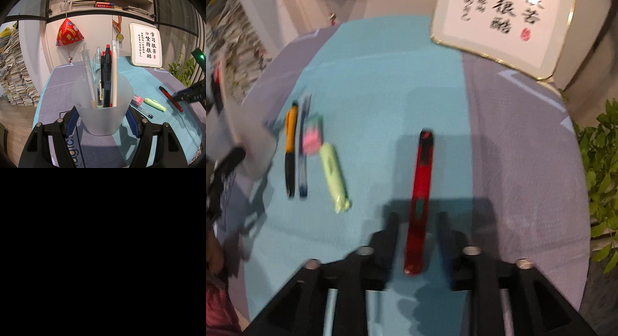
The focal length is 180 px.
1. Say the depth of the red pen @ column 420, row 199.
(A) 299 mm
(B) 28 mm
(C) 136 mm
(D) 62 mm
C
2. I'd like to know how much farther point column 483, row 109 is than point column 380, row 205 from where the camera is.
(A) 10 mm
(B) 17 mm
(C) 29 mm
C
3. How far back from the lens is the orange-black pen @ column 290, row 152?
(A) 251 mm
(B) 164 mm
(C) 107 mm
(D) 386 mm
B
4. Give me the range from the camera to point column 443, row 43.
(A) 217 mm
(B) 920 mm
(C) 447 mm
A
5. Is point column 452, row 315 farther from the camera than point column 274, row 182, or is it the other way around?
(A) point column 452, row 315
(B) point column 274, row 182
B
6. is point column 380, row 298 more distant from the lens than point column 460, row 268
(A) No
(B) Yes
B
7. Now find how far the red pen @ column 420, row 199 is from the orange-black pen @ column 290, row 152.
(A) 150 mm
(B) 266 mm
A
